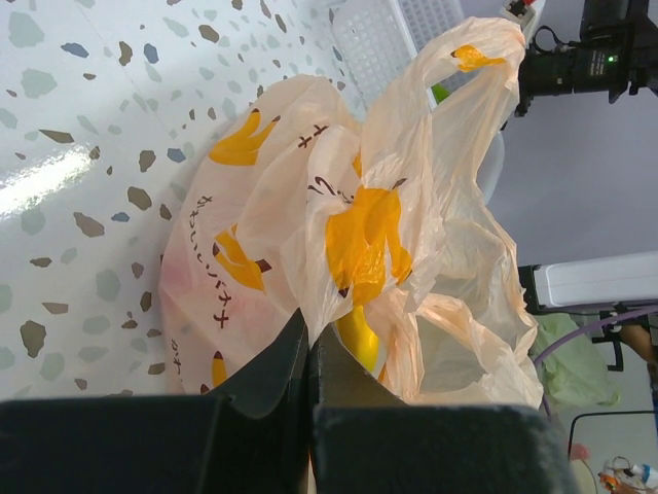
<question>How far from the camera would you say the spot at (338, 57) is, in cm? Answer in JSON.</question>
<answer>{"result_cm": 52.5}</answer>
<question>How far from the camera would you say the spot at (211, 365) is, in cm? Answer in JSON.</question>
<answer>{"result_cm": 22.2}</answer>
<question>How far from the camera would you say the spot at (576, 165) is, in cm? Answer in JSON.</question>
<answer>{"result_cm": 71.4}</answer>
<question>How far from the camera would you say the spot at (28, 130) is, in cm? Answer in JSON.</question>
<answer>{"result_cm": 23.9}</answer>
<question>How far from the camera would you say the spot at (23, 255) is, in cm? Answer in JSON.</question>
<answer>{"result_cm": 22.7}</answer>
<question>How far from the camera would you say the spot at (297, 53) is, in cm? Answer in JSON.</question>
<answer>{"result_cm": 45.8}</answer>
